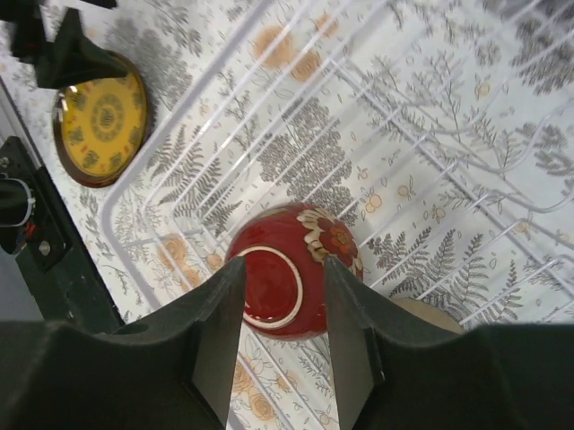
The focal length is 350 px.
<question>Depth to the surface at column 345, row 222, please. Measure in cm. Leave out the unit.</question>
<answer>31.3</answer>
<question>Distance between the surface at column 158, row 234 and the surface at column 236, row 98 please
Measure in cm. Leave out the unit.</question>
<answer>17.5</answer>
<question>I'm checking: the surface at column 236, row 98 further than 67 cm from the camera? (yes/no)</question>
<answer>No.</answer>
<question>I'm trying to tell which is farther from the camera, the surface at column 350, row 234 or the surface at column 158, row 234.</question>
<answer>surface at column 158, row 234</answer>
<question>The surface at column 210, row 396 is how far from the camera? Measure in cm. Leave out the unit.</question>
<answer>8.4</answer>
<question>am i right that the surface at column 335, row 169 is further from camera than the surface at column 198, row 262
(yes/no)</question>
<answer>No.</answer>
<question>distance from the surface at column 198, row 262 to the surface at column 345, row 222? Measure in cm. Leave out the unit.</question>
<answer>16.7</answer>
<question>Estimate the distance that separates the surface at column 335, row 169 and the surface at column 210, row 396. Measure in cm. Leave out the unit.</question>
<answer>25.5</answer>
